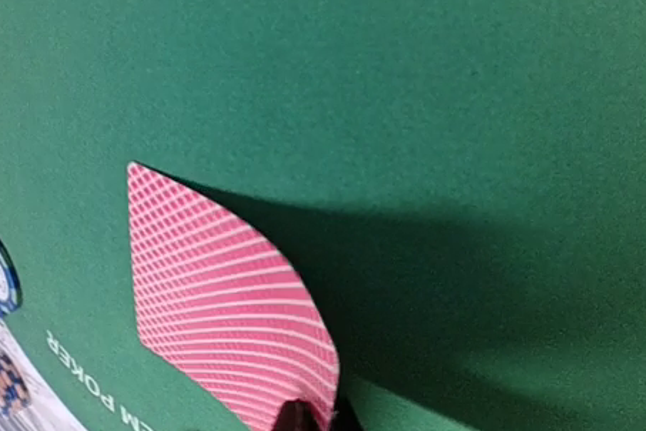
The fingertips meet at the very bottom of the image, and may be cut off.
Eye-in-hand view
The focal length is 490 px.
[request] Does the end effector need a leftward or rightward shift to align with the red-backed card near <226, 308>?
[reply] To reach the red-backed card near <226, 308>, the hand has to go left.
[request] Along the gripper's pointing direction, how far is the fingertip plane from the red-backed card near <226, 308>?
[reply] The approach depth from the fingertips to the red-backed card near <226, 308> is about 2.8 centimetres.
